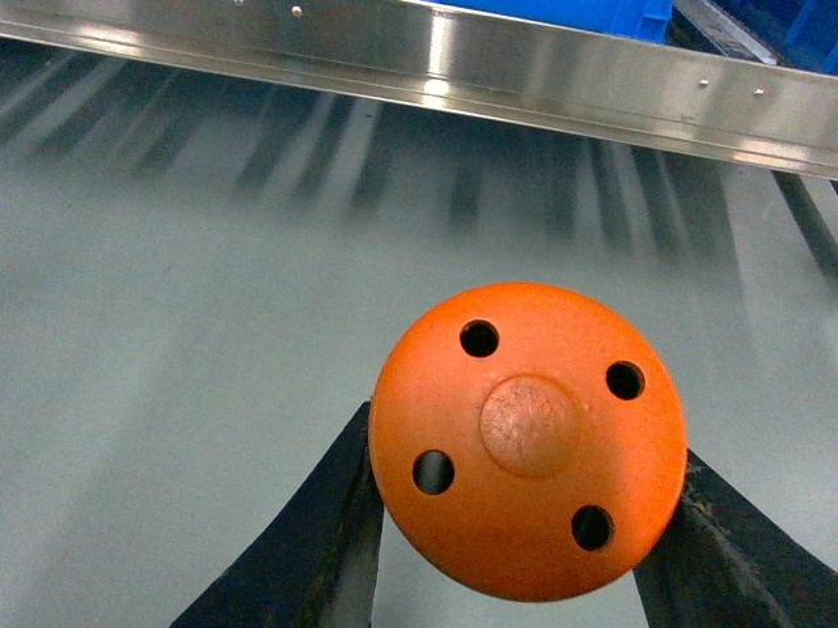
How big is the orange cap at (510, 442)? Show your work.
Actual size ≈ 4.4 cm
Edges: (369, 442), (685, 442)
Size in pixels = 685 − 369 = 316 px
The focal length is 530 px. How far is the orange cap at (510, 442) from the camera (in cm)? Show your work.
Depth = focal length × actual size ÷ size in pixels = 530 × 4.4 ÷ 316 = 7.4 cm
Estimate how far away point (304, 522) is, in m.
0.07
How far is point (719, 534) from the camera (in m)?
0.07
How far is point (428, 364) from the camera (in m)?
0.07
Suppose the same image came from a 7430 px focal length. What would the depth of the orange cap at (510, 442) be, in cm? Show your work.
Depth = focal length × actual size ÷ size in pixels = 7430 × 4.4 ÷ 316 = 103.5 cm
